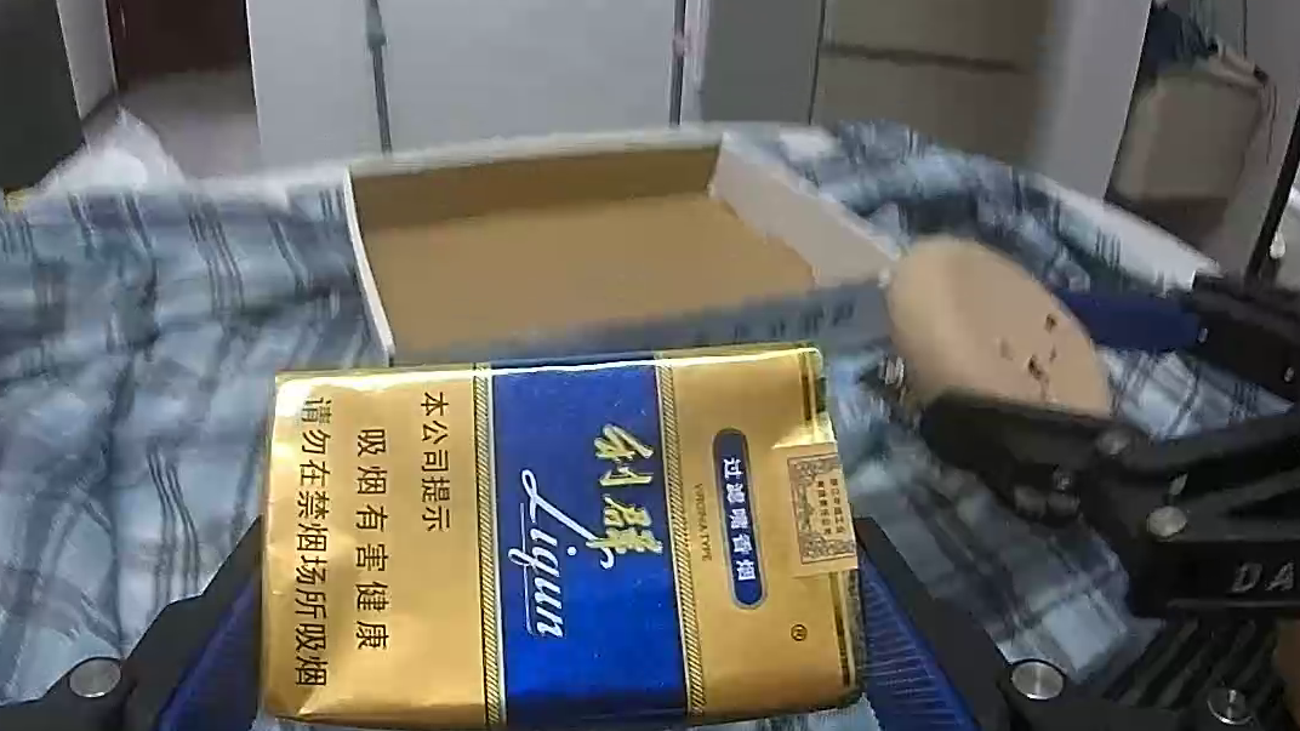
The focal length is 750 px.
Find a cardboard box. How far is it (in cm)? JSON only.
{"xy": [671, 240], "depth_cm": 42.5}
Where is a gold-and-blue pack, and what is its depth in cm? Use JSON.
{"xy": [589, 541], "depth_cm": 10.2}
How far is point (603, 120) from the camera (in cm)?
158.2
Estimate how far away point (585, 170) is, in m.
0.449
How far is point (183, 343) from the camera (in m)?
0.311
